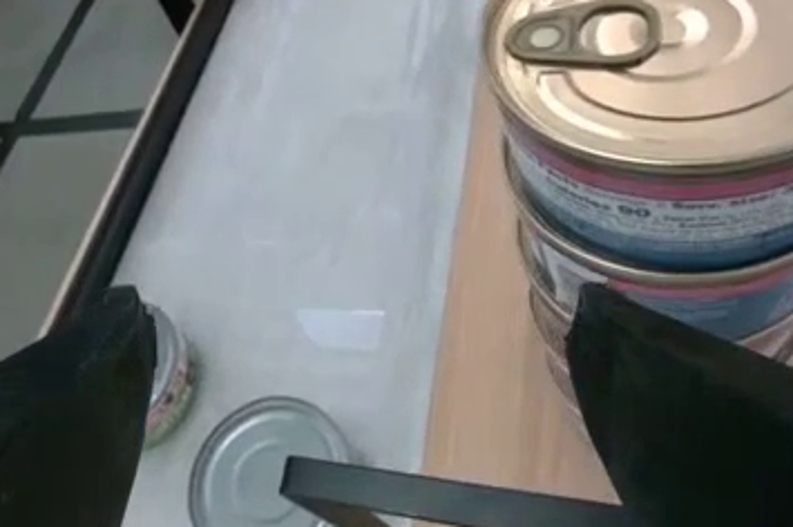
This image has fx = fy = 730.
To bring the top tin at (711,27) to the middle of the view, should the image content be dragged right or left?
Left.
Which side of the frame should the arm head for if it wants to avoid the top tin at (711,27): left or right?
Left.
